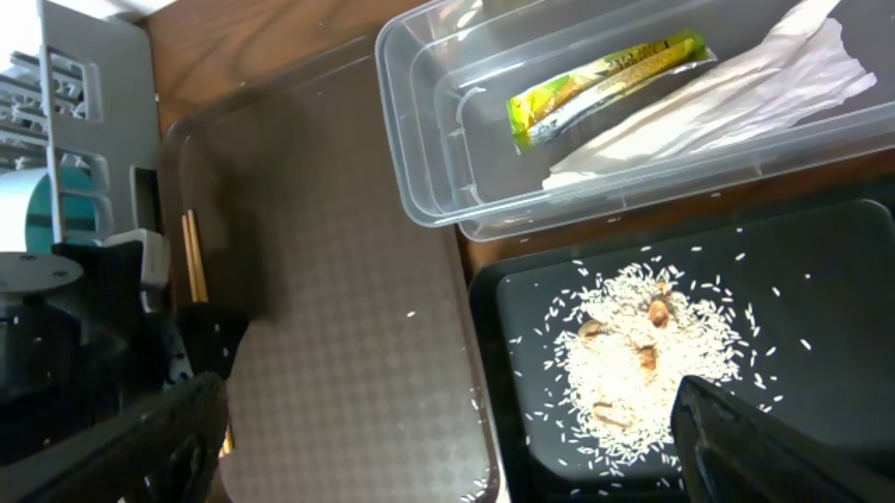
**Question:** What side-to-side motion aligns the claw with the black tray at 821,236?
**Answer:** Right 23.2 centimetres

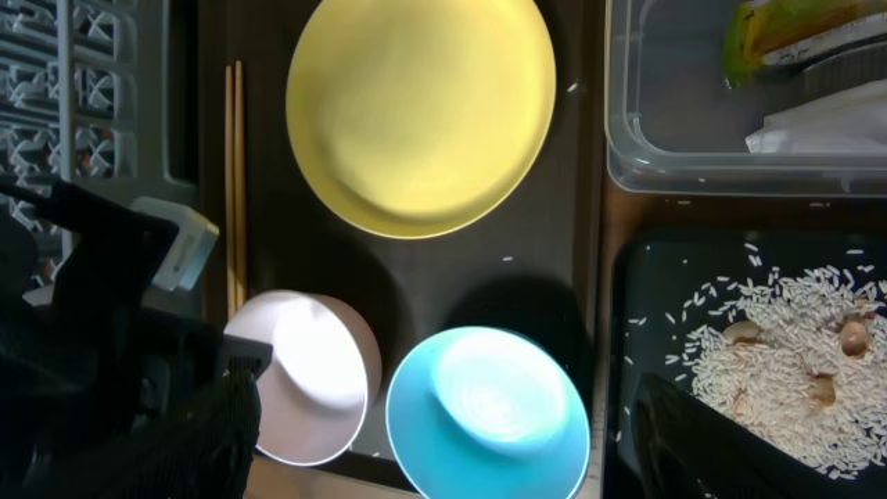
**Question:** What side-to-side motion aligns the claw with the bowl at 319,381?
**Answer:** Left 9.3 centimetres

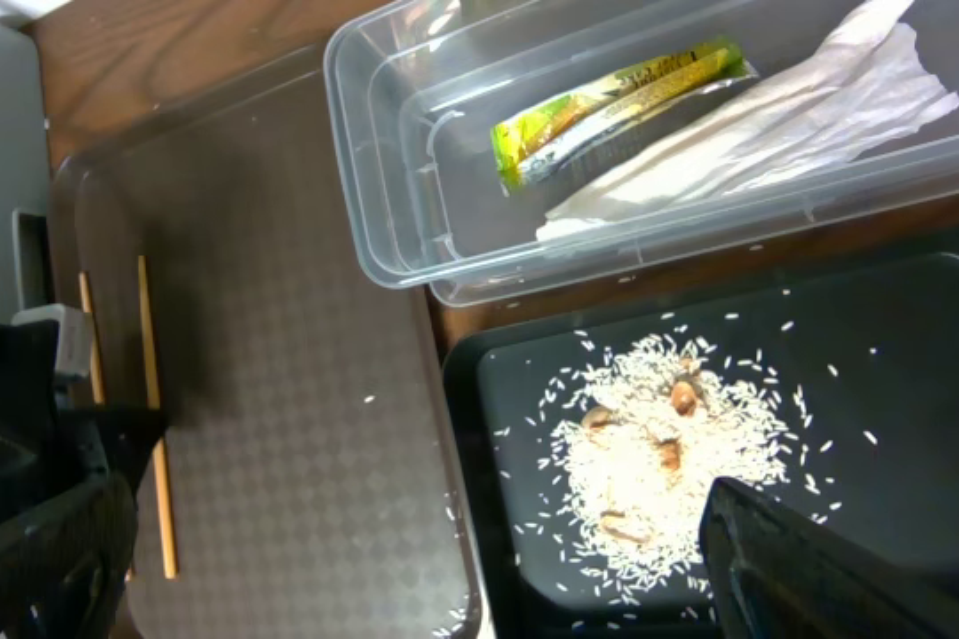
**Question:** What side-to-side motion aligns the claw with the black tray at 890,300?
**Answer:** Right 23.2 centimetres

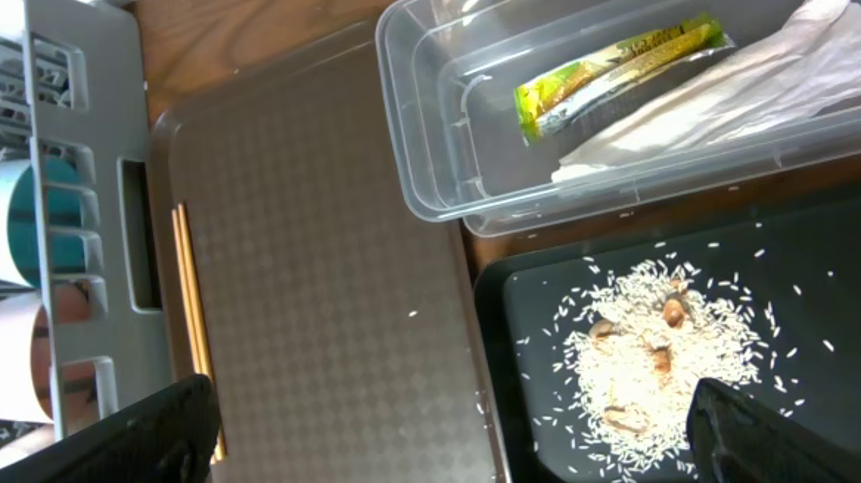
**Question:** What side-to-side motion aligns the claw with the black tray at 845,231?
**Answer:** Right 23.3 centimetres

